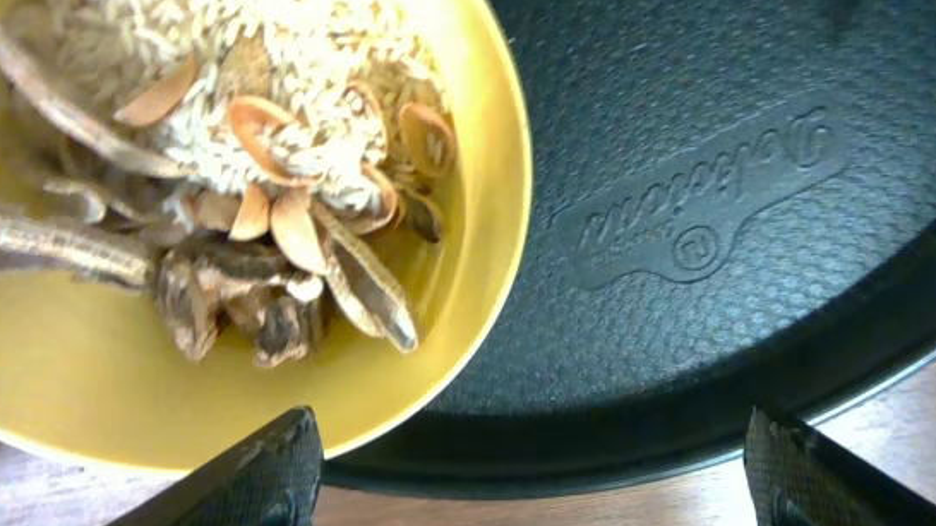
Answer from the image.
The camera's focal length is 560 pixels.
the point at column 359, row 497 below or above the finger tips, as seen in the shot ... below
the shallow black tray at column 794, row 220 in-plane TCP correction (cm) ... right: 7.6 / up: 0.5
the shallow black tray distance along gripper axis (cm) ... 7.8
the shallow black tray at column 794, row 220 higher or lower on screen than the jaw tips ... higher
